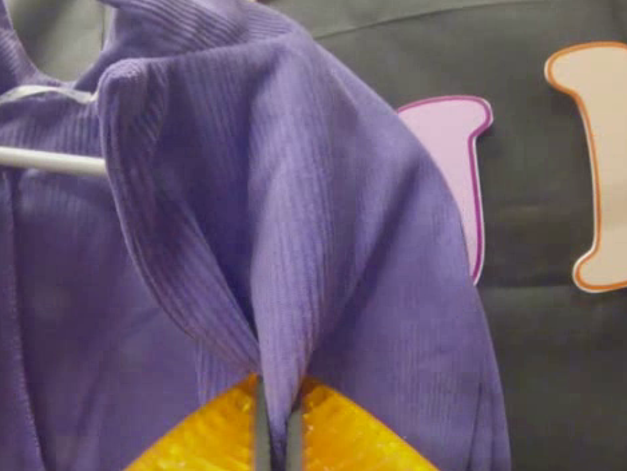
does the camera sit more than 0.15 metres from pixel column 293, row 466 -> Nope.
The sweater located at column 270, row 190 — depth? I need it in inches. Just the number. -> 5.1
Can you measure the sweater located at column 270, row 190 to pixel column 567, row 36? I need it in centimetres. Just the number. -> 45.9
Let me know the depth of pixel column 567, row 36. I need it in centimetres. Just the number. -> 37.5
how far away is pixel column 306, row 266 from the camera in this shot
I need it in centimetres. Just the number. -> 12.5
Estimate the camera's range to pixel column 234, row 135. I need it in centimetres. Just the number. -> 13.2
